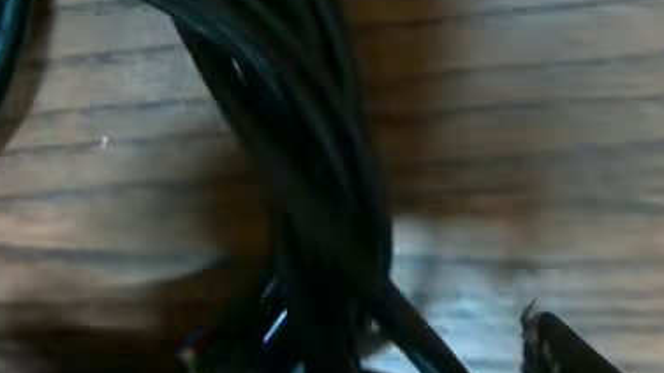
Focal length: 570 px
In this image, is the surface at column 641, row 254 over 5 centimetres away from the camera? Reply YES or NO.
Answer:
YES
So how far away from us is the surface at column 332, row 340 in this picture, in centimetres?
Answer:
10.3 centimetres
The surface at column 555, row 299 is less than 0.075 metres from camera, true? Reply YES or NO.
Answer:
NO
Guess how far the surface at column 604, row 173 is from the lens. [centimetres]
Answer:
9.8 centimetres
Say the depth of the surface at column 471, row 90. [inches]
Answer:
3.7 inches
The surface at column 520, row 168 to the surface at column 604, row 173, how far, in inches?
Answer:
0.6 inches
